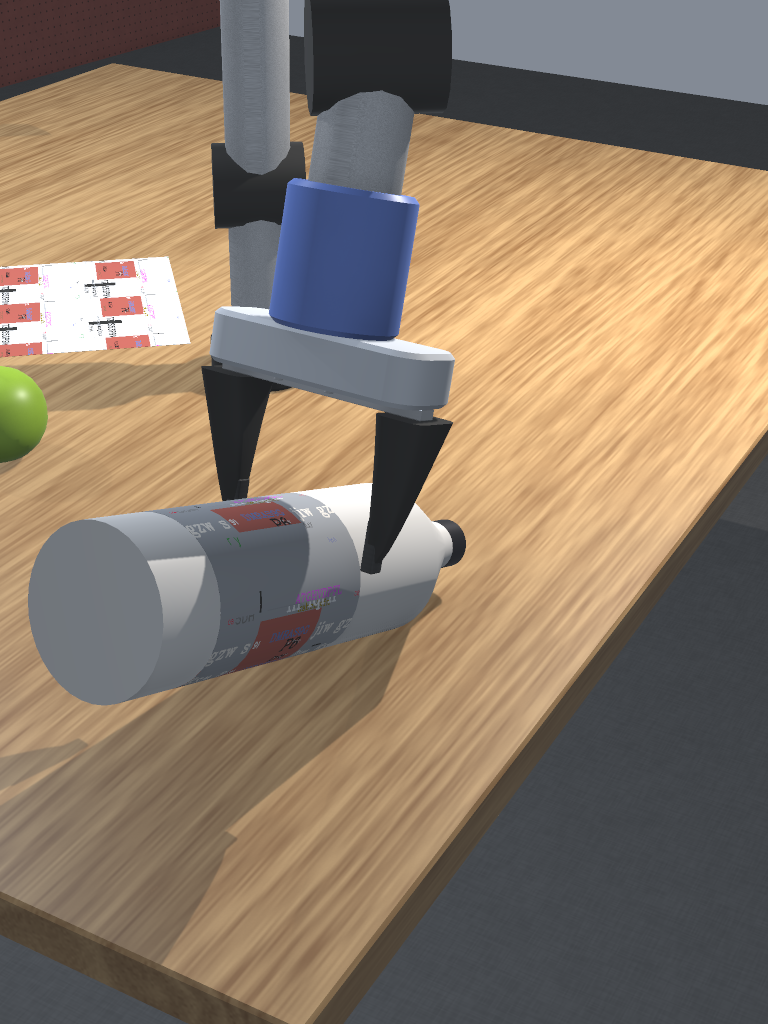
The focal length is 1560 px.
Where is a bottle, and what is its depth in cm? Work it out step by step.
Position in the image: (222, 588)
Edges: (227, 501), (267, 662)
Size in pixels = sqrt((267 - 227)^2 + (662 - 501)^2) = 166 px
True size: about 8.5 cm
Depth = focal length * true size / size in pixels = 1560 * 8.5 / 166 = 79.9 cm
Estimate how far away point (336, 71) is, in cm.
76.9
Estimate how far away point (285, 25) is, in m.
1.11
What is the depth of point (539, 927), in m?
1.88
